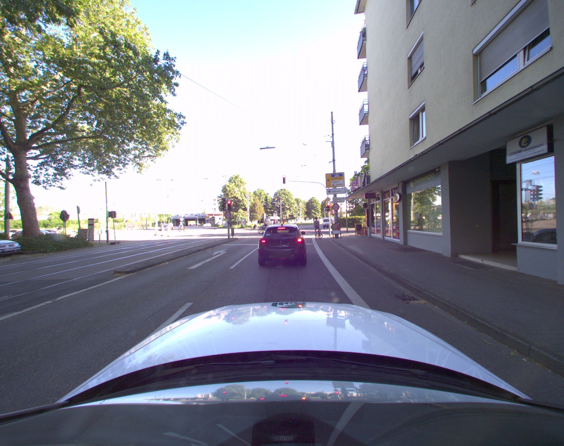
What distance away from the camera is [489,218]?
6919 millimetres

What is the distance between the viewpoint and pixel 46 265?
27.3ft

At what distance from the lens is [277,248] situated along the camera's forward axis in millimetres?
7094

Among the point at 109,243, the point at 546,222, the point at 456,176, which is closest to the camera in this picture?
the point at 546,222

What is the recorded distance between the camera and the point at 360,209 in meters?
38.9

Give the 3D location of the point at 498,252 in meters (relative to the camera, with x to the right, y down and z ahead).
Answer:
(6.81, 0.98, 6.76)

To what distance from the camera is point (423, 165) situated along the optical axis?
7.54 metres

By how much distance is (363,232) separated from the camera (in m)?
19.0

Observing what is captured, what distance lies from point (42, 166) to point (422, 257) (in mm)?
27413

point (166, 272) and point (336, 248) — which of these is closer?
point (166, 272)

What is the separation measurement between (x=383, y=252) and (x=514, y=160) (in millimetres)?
4673

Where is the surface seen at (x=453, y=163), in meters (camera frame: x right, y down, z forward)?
(5.59, -1.93, 7.03)

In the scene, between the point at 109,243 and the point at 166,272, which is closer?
the point at 166,272

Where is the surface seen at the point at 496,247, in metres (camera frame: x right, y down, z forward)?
(7.09, 0.84, 7.10)

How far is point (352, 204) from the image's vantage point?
40.3m

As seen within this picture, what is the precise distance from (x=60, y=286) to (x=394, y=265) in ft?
29.5

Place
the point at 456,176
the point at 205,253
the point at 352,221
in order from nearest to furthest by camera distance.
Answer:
the point at 456,176
the point at 205,253
the point at 352,221

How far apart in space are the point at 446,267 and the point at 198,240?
17.7m

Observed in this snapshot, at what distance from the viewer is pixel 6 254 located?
11.4m

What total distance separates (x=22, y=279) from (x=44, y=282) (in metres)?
1.17

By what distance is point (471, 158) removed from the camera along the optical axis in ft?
22.9

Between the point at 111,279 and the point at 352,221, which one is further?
the point at 352,221

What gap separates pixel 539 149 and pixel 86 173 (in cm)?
2894
